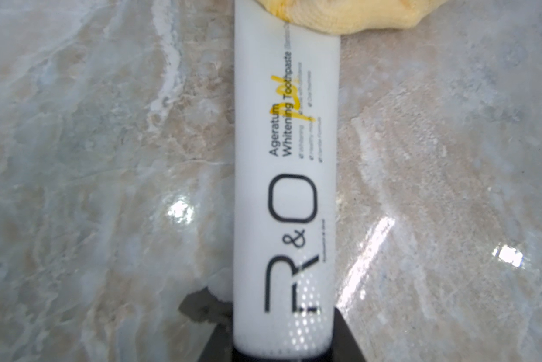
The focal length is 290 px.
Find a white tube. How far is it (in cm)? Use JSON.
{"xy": [286, 57], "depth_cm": 10.1}
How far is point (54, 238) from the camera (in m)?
0.10
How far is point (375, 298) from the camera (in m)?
0.11
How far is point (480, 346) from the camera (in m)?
0.11
